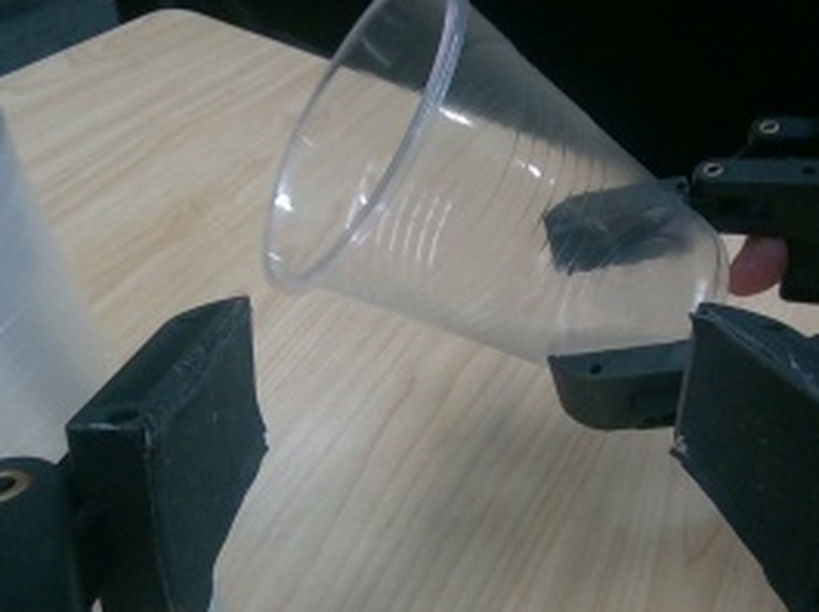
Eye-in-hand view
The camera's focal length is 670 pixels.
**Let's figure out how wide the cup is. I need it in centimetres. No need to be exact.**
Approx. 6 cm.

